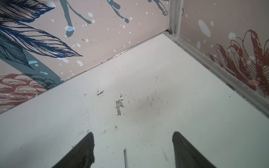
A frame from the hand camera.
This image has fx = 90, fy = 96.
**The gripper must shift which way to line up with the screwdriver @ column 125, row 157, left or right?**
Left.

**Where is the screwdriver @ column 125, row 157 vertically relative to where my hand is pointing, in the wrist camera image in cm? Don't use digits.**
Fifteen centimetres down.

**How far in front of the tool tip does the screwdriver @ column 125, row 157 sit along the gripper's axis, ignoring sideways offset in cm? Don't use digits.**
Six centimetres.

